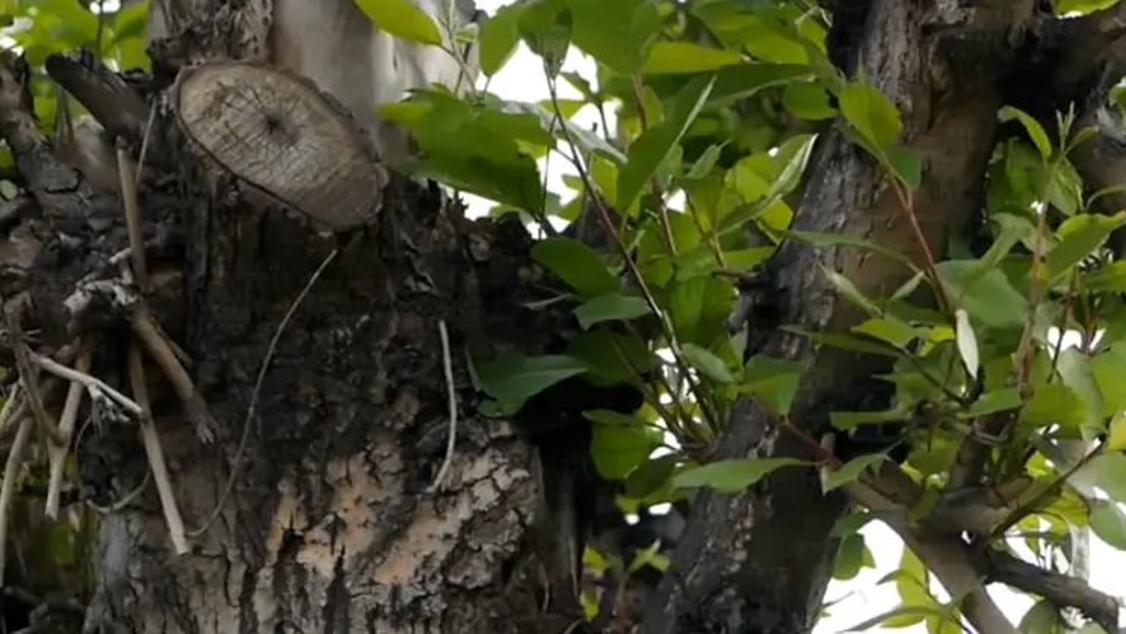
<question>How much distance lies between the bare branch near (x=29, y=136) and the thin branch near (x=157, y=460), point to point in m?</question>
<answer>My estimate is 0.2 m.</answer>
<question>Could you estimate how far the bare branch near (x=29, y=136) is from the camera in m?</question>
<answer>Depth: 1.3 m.</answer>
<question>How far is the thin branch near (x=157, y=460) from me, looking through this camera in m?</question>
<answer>Roughly 1.2 m.</answer>
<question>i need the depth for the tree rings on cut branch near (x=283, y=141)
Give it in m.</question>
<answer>Estimated at 1.2 m.</answer>
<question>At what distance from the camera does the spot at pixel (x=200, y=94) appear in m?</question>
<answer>Around 1.2 m.</answer>
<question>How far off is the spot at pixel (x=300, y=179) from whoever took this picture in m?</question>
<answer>Maybe 1.2 m.</answer>
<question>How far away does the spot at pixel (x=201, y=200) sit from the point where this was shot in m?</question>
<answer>Close to 1.2 m.</answer>
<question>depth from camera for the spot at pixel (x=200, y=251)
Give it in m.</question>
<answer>That's 1.3 m.</answer>
